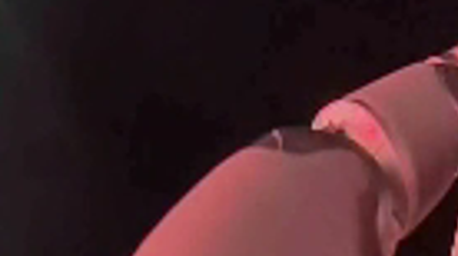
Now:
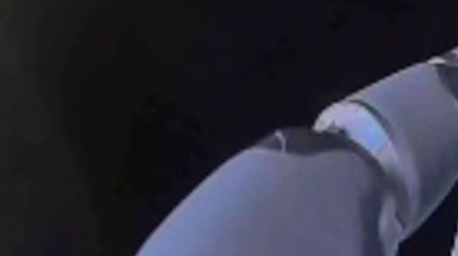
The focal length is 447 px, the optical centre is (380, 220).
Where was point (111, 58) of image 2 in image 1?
[118, 36]
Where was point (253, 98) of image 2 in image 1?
[263, 66]
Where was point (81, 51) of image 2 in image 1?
[88, 32]
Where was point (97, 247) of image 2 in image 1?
[111, 224]
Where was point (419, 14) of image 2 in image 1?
out of view
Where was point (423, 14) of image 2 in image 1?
out of view
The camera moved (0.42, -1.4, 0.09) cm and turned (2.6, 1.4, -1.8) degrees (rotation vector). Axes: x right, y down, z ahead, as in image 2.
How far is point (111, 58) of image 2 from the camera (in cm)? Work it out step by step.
Same point in image 1: (118, 36)
Lens distortion: too large to triangulate
Depth by eye ≈ 69.8 cm
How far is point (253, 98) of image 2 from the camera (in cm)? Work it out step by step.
Same point in image 1: (263, 66)
Lens distortion: too large to triangulate
Depth by eye ≈ 62.5 cm
